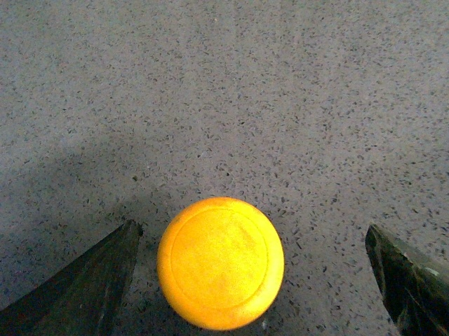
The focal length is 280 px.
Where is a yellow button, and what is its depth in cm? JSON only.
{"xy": [221, 263], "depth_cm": 7.7}
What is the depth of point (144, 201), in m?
0.165
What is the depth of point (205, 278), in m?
0.076
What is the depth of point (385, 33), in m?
0.225
